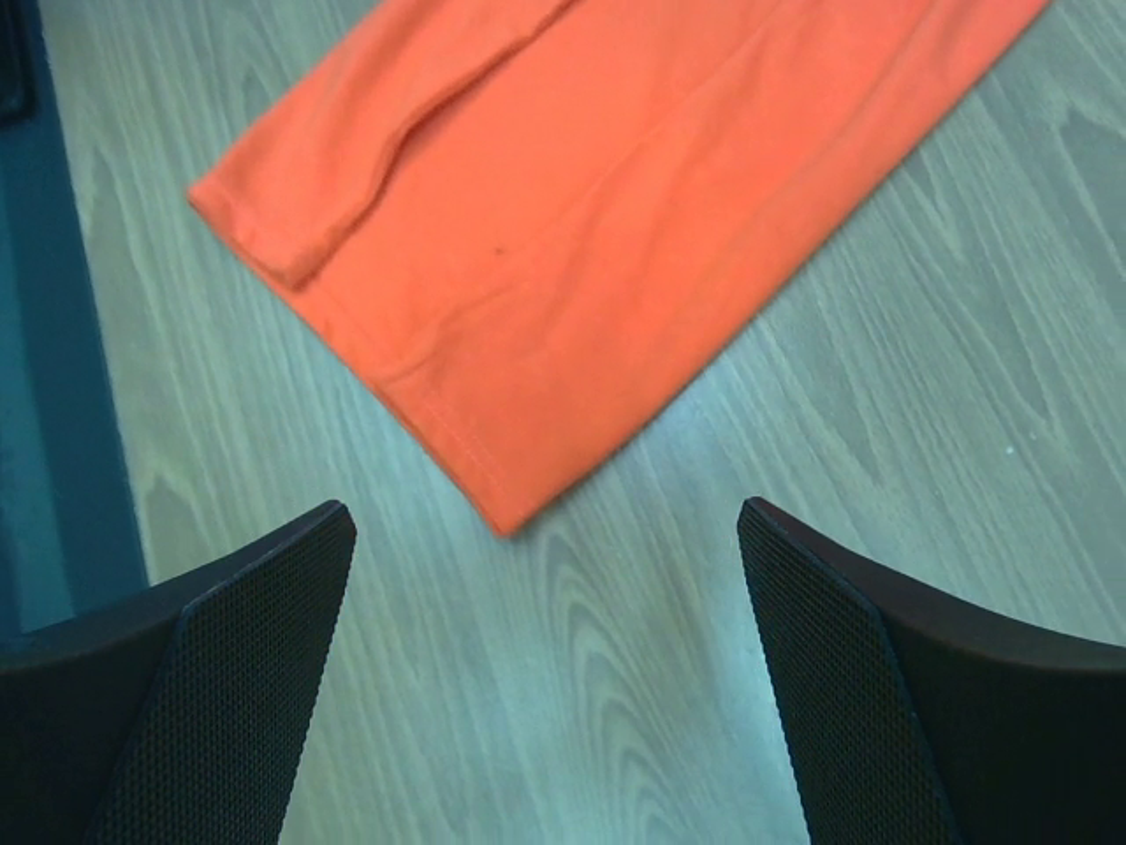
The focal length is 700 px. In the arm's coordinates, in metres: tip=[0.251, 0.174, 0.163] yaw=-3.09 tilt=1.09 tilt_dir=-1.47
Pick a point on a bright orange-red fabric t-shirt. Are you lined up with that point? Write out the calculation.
Bright orange-red fabric t-shirt: pixel (525, 206)
Spot straight below the gripper: (590, 546)
Gap right in the picture: about -0.029 m
Gap up in the picture: about 0.159 m
Picture right, in the arm's axes = (cos(yaw), sin(yaw)) = (cos(-3.09), sin(-3.09)) = (-0.999, -0.052)
Picture up, in the arm's axes = (-sin(yaw), cos(yaw)) = (0.052, -0.999)
Move = gap right * picture right + gap up * picture up = -0.029 * (-0.999, -0.052) + 0.159 * (0.052, -0.999) = (0.037, -0.157) m
Target = tip + move = (0.251, 0.174) + (0.037, -0.157) = (0.288, 0.017) m
Length of the move = sqrt(0.037^2 + (-0.157)^2) = 0.161 m
Lined up (within 0.02 m)? 0.161 >= 0.02, so no
